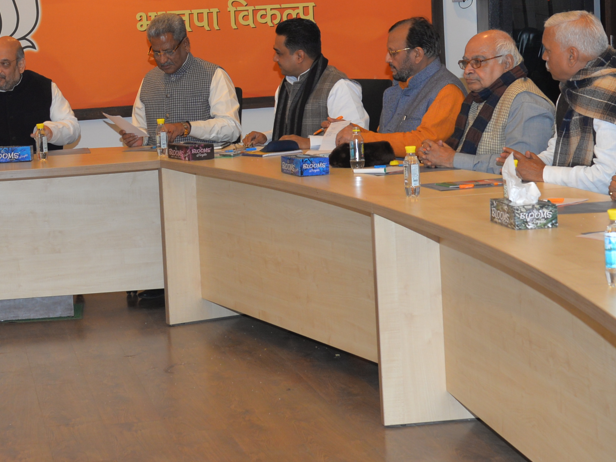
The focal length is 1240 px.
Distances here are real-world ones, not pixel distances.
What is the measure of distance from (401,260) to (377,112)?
2.80 m

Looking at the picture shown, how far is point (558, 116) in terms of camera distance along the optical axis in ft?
16.7

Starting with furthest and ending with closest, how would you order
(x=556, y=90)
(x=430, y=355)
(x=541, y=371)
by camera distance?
(x=556, y=90), (x=430, y=355), (x=541, y=371)

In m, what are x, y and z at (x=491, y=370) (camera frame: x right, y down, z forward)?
(0.60, 0.46, 4.35)

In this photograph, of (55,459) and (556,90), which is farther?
(556,90)

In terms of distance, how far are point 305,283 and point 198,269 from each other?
1034mm

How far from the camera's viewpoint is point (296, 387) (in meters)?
5.24

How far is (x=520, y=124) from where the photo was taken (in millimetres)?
5317

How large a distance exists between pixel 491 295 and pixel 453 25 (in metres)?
5.79

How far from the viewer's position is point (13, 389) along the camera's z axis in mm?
5252

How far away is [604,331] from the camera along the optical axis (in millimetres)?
3170

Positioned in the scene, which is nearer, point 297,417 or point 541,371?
point 541,371

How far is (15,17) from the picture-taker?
9.01 metres

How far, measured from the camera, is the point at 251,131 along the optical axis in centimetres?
713

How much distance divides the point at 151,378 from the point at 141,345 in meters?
0.61

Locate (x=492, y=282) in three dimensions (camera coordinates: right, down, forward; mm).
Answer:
(593, 166, 4259)

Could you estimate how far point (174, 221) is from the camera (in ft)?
21.0

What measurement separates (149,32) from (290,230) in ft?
6.49

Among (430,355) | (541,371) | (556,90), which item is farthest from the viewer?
(556,90)

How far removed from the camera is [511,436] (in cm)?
422

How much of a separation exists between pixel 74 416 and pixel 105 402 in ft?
0.69

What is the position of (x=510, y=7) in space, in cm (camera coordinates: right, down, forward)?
(146, -164, 936)
